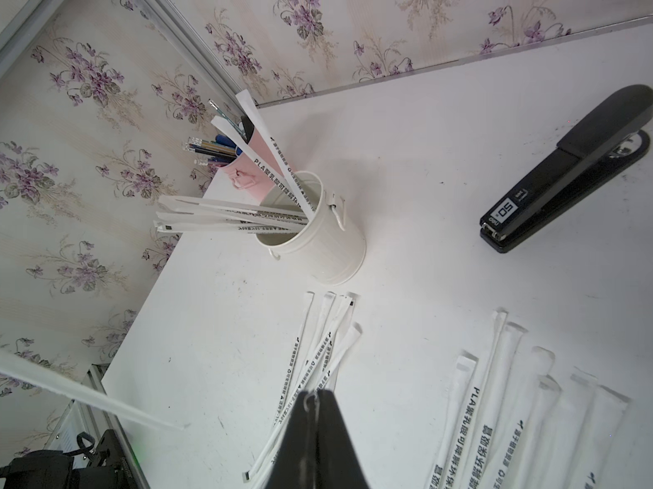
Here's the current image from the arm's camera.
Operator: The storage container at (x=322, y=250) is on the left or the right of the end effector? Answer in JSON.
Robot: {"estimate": "right"}
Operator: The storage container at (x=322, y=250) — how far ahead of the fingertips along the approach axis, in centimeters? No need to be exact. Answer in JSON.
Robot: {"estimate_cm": 21}
